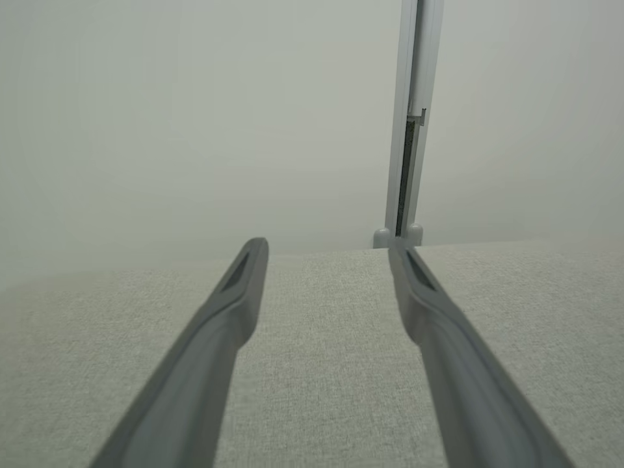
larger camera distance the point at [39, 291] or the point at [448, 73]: the point at [448, 73]
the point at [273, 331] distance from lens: 11.0in
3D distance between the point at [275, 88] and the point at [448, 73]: 13.6in
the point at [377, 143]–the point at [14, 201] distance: 29.7in
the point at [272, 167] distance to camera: 26.2in
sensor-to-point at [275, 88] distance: 23.5in
